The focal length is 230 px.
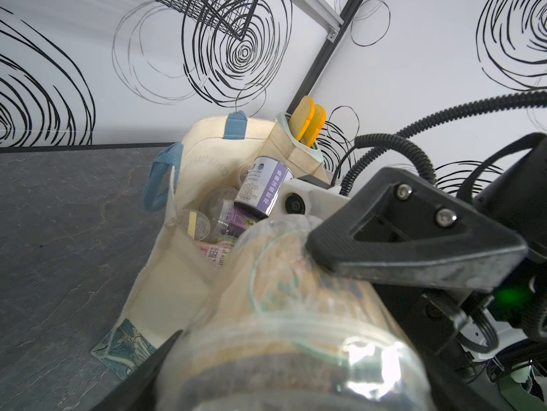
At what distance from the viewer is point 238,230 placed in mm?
339

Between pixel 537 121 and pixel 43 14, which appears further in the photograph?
pixel 537 121

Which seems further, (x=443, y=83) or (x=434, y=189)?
(x=443, y=83)

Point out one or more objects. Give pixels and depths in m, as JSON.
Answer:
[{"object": "purple-labelled can", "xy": [264, 185], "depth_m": 0.348}]

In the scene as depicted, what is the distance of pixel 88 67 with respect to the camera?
0.427 m

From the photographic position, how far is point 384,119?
0.720 metres

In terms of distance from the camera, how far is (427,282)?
3.16 inches

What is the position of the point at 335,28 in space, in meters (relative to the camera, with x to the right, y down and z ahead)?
(0.198, -0.520, 0.716)

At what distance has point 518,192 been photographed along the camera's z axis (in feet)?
0.431

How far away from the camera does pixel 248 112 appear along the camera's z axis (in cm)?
76.8

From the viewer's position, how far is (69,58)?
0.404 m

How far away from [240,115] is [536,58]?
709mm

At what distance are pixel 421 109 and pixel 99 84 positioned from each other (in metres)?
0.789

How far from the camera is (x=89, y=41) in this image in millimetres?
405

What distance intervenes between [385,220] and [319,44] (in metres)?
0.823

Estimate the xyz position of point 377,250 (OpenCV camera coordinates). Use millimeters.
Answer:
(38, 15, 80)

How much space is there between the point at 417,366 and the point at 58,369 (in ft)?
1.194

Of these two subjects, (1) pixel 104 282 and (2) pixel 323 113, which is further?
(2) pixel 323 113
